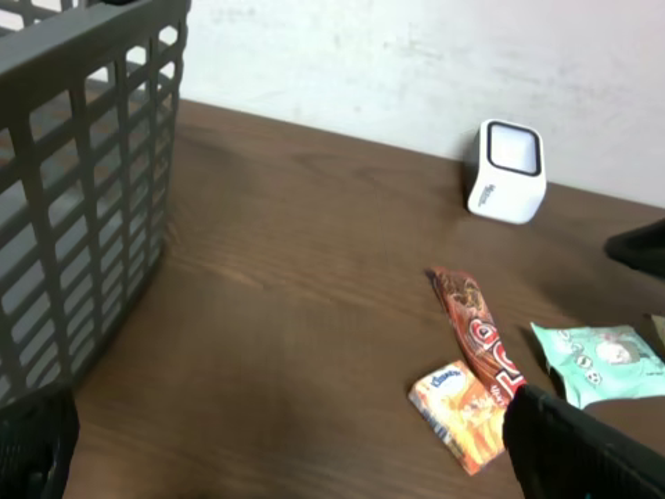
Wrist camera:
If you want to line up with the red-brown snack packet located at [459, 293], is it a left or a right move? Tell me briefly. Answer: My answer: right.
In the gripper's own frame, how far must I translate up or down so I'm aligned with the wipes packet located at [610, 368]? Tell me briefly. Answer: It's 21.0 cm down.
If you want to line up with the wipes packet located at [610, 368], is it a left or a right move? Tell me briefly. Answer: My answer: right.
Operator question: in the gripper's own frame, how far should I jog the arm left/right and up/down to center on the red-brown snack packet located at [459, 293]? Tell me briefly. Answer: Move 17.1 cm to the right and 16.4 cm down.
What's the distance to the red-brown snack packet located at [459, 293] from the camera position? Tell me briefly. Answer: Looks like 44.9 cm.
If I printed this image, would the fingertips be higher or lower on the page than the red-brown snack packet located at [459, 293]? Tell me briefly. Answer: The fingertips are lower in the image.
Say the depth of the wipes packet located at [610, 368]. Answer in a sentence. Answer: The camera is 41.7 cm from the wipes packet located at [610, 368].
